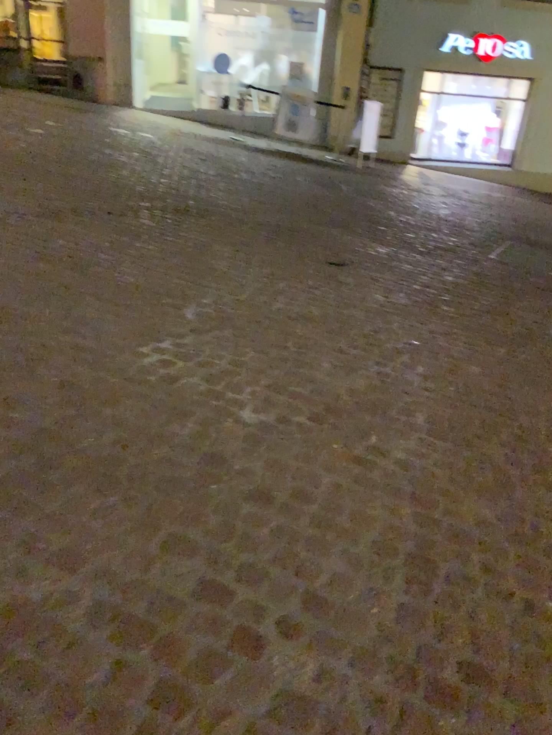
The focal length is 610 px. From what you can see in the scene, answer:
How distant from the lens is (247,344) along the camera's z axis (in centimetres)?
303

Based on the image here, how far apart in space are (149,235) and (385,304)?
1.80 m

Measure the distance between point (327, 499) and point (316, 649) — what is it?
59 centimetres

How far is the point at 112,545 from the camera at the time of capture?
168cm

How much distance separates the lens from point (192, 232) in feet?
15.6

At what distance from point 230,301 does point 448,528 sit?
198 cm

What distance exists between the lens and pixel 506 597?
68.9 inches

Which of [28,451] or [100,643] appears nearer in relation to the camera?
[100,643]

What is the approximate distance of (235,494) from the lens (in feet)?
6.45

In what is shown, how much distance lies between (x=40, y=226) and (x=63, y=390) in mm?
2271

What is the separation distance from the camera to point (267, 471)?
82.9 inches

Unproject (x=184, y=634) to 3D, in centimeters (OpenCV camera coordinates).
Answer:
(-22, 66, 146)

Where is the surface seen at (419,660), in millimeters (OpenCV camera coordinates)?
(357, 743, 1499)

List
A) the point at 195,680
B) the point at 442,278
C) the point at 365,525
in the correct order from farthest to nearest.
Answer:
1. the point at 442,278
2. the point at 365,525
3. the point at 195,680

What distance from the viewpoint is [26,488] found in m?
1.83

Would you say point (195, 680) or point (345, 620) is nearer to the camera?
point (195, 680)

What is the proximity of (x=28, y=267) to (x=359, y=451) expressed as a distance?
7.48ft

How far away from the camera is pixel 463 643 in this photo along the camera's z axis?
1.57 meters

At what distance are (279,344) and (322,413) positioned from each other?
2.19 feet

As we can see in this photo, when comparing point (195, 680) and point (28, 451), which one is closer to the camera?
point (195, 680)

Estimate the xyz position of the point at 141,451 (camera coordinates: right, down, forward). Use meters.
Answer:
(-0.46, 0.31, 2.08)

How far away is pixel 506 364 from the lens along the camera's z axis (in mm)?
3391

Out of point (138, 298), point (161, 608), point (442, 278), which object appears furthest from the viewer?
point (442, 278)
